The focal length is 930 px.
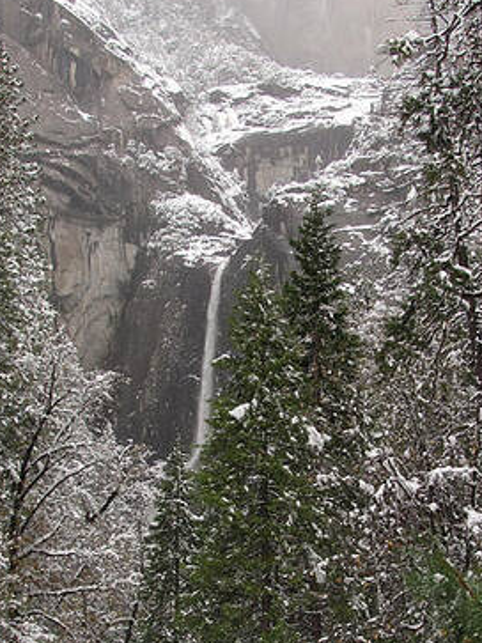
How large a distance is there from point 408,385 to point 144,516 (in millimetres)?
39425

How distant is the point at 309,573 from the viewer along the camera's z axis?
16.7 meters

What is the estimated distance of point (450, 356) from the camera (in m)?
13.2

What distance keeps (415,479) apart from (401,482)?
44 cm

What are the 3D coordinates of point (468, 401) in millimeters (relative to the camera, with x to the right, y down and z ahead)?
(3915, 1379, 15817)

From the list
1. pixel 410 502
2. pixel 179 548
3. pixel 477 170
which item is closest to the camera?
pixel 477 170

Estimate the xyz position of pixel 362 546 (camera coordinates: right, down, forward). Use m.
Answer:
(2.14, 3.97, 15.99)

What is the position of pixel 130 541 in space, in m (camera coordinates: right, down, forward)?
(-3.58, 7.10, 29.46)

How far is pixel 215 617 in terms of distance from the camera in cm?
1638

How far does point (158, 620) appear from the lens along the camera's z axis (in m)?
32.4

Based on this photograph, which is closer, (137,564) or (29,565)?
(29,565)

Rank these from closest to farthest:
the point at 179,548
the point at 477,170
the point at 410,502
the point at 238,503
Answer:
the point at 477,170, the point at 410,502, the point at 238,503, the point at 179,548

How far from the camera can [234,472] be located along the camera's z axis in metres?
17.3

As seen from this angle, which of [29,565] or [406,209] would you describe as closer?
[406,209]

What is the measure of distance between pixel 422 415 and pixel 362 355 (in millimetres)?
7601

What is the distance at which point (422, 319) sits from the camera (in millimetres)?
11240

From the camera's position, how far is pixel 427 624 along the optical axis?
39.9 ft

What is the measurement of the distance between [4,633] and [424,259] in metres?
10.7

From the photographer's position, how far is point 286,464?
1745 cm

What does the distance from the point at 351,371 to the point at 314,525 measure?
7.35 m

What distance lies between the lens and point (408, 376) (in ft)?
52.9

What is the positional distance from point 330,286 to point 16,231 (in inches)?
368

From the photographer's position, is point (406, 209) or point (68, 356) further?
point (68, 356)
